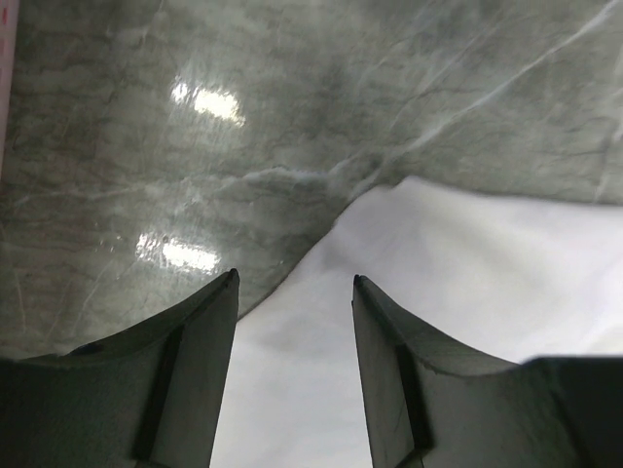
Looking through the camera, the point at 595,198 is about 0.207 m away.
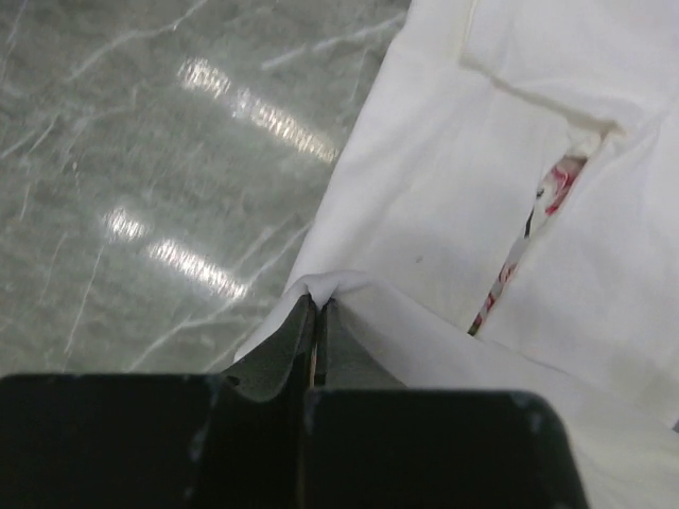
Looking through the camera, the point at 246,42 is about 0.218 m away.
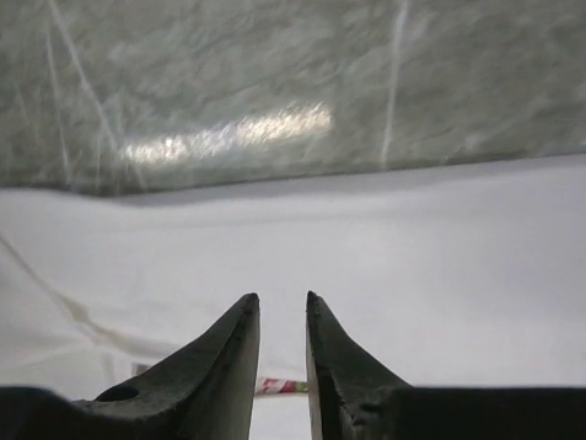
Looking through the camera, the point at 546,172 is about 0.235 m away.
